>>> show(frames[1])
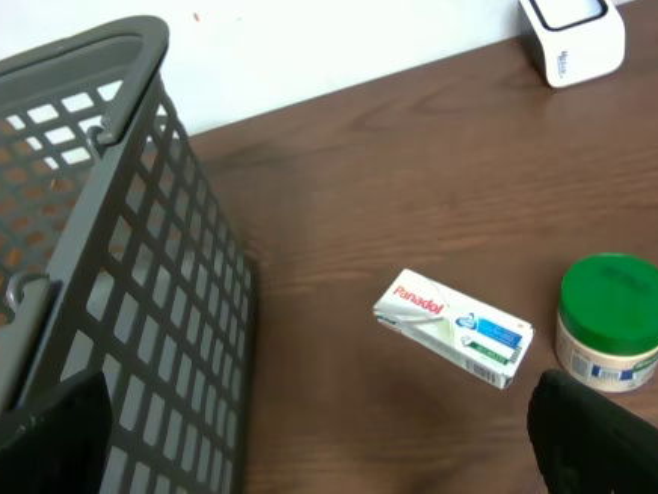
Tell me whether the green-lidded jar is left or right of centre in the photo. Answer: Right.
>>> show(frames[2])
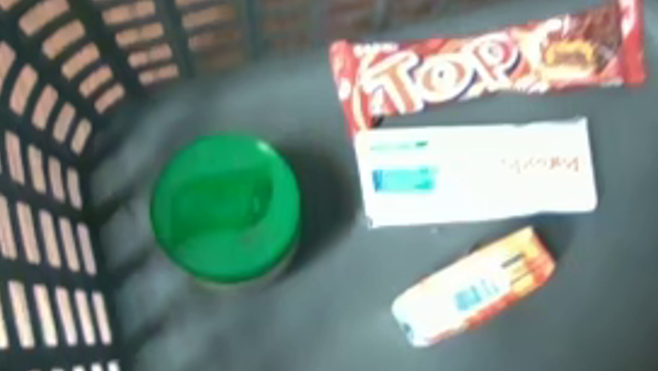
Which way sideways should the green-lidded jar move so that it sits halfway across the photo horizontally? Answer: Right.
